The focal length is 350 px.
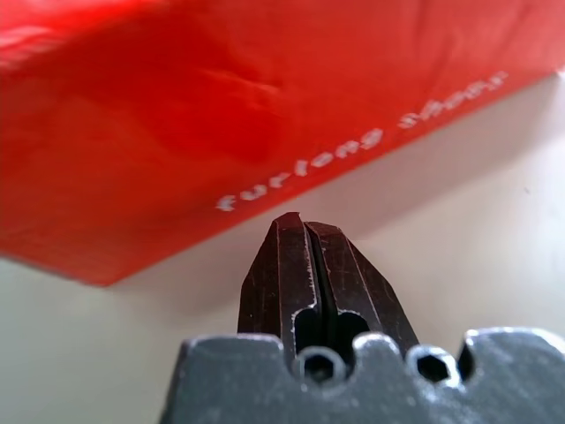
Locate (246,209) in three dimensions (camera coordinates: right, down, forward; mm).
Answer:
(-9, -1, 104)

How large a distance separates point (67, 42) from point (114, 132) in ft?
0.061

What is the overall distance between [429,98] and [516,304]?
0.065 metres

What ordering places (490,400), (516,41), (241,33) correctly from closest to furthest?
(490,400) → (241,33) → (516,41)

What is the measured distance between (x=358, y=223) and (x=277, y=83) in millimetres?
57

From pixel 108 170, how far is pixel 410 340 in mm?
67

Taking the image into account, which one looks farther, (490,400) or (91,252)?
(91,252)

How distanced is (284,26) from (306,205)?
56 millimetres

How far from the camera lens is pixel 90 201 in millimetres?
76

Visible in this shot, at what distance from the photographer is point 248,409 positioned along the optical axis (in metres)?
0.046

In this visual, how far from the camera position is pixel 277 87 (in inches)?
3.02

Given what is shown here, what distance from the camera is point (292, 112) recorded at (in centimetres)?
8.4

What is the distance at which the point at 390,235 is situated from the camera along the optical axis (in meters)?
0.112

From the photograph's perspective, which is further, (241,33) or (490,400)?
(241,33)

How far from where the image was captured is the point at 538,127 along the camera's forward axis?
125 millimetres

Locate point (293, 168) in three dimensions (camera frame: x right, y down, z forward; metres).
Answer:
(0.005, -0.013, 0.104)

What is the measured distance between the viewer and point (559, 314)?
97 millimetres

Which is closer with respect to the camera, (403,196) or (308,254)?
(308,254)

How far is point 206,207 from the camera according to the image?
9.7 centimetres

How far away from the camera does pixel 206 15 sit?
6.4 centimetres

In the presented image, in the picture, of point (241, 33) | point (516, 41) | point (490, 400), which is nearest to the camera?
point (490, 400)

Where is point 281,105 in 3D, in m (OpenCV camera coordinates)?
(0.001, -0.025, 0.080)

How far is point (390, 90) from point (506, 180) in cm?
5.9
